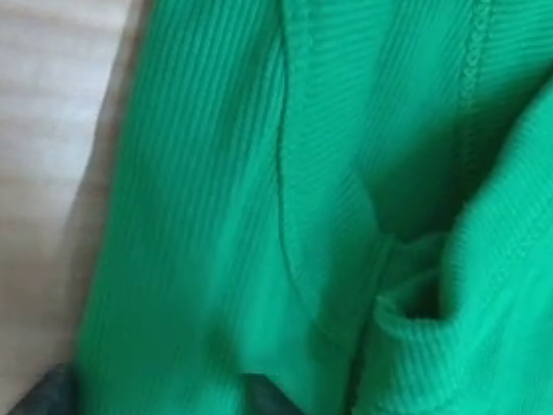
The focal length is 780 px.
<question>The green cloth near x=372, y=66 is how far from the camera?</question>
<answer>About 6 inches from the camera.</answer>
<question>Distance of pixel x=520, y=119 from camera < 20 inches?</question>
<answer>Yep</answer>
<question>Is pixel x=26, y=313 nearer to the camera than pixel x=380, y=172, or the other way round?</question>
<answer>It's pixel x=26, y=313.</answer>
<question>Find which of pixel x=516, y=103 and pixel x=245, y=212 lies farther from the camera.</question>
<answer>Pixel x=516, y=103 is the farther one.</answer>
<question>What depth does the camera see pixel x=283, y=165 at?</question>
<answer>Around 6 inches.</answer>
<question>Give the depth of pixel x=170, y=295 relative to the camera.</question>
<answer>The camera is 6 inches from pixel x=170, y=295.</answer>
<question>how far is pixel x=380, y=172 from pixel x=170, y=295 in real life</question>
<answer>It comes to 2 inches.</answer>
